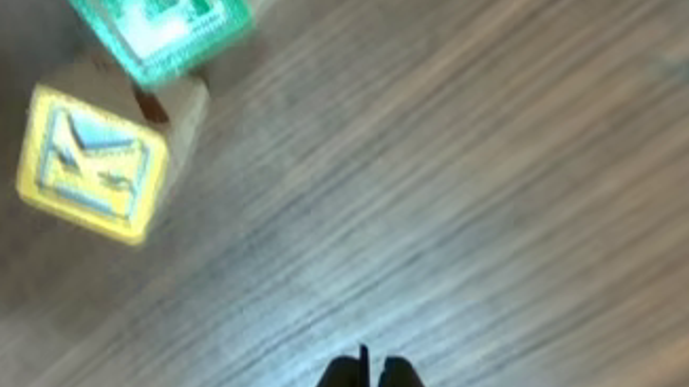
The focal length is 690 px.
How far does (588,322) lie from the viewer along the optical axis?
0.632ft

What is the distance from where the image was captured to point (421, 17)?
154 millimetres

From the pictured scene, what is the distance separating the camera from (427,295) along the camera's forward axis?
0.194 meters

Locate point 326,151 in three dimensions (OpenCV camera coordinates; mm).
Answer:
(-4, -11, 175)

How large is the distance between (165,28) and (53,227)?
0.093m

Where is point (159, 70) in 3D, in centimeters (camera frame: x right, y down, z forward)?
(-3.7, -2.5, 13.7)

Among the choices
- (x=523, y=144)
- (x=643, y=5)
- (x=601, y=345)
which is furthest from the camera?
(x=601, y=345)

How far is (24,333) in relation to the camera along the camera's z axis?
223 mm

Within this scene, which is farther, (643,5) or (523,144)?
(523,144)

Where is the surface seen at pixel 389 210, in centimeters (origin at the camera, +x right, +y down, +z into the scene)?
(1.2, 0.4, 18.2)

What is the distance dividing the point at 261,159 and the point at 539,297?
85mm

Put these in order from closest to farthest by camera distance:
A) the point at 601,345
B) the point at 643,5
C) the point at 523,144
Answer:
the point at 643,5
the point at 523,144
the point at 601,345

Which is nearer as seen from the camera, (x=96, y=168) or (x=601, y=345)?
(x=96, y=168)

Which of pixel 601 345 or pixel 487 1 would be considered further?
pixel 601 345

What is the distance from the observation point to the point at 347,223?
0.609ft

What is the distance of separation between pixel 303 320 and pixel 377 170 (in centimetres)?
5.6

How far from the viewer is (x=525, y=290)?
19.0 centimetres

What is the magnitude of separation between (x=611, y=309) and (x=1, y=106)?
173 millimetres

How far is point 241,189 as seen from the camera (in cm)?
18.4

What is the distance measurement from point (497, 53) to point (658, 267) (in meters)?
0.075

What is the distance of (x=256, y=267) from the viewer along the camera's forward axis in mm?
197

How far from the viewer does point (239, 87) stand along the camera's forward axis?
169mm

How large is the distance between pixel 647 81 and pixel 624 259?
0.050 metres
